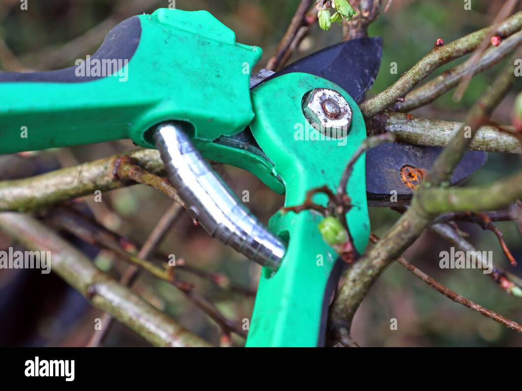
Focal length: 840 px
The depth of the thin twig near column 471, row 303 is 220 mm.
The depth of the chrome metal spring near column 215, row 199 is 207 mm.
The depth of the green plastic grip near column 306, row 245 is 207 mm.
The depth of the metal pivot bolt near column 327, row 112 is 228 mm.
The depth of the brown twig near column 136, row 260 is 291 mm.
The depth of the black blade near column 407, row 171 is 237 mm.
